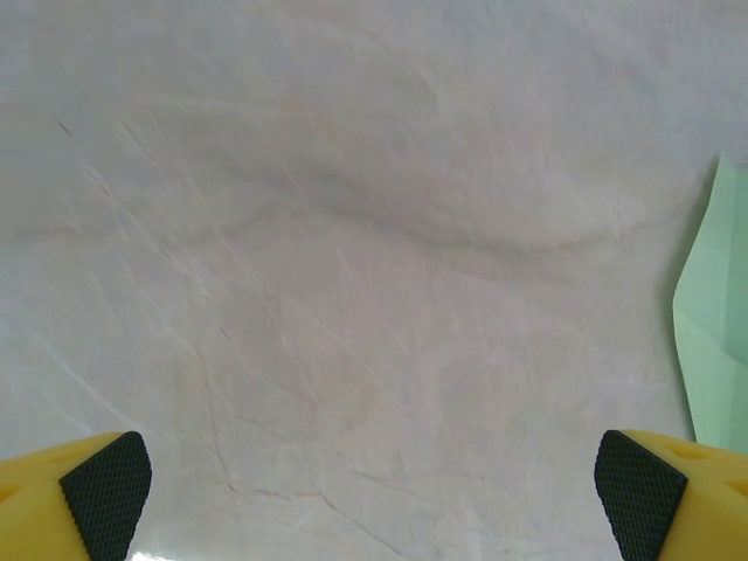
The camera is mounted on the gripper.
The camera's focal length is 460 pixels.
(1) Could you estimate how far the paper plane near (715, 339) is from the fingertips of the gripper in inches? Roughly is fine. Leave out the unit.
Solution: 10
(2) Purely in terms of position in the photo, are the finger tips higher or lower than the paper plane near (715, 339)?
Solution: lower
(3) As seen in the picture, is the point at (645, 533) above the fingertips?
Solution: no
